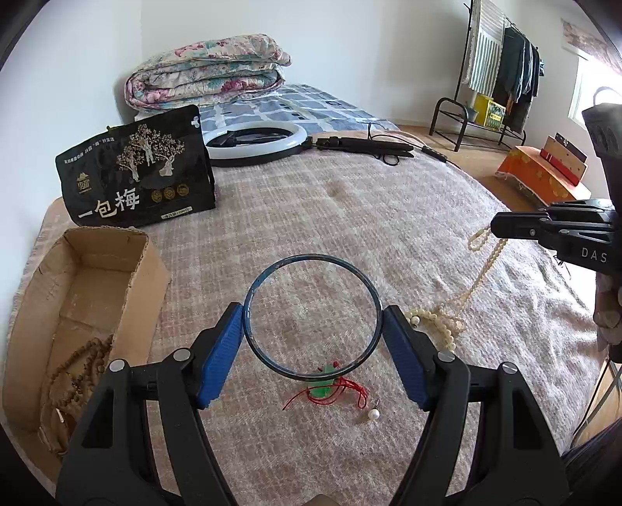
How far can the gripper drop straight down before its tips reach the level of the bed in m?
0.078
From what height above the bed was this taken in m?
0.195
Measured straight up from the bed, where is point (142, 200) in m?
0.041
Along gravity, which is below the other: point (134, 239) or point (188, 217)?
point (188, 217)
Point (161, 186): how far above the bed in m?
0.054
